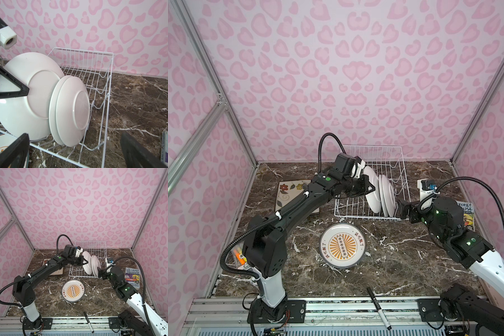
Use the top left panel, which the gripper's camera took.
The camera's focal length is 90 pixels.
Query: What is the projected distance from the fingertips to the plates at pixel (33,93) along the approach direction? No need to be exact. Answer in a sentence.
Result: It's 11 cm.
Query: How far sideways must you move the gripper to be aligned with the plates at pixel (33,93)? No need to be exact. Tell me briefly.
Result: From here, 8 cm left.
